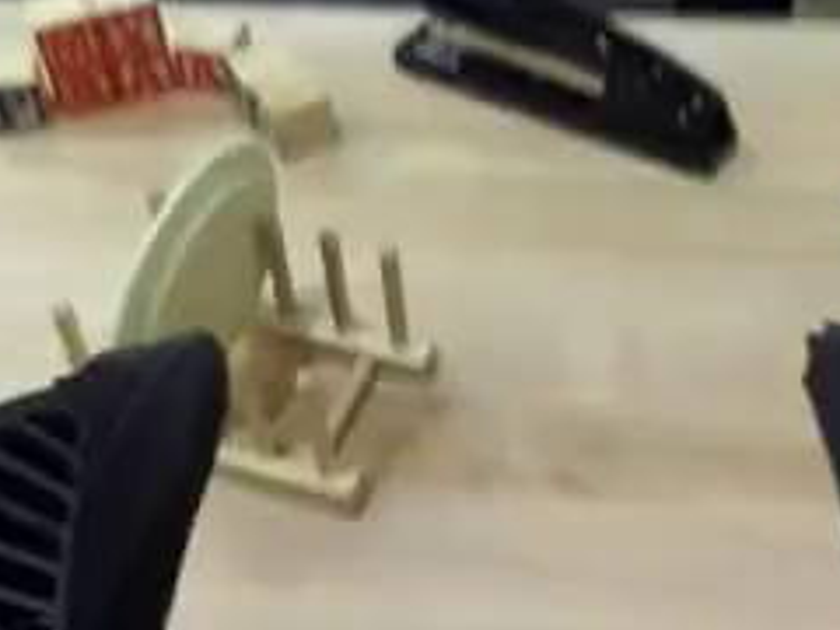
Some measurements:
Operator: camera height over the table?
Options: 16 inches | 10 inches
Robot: 16 inches
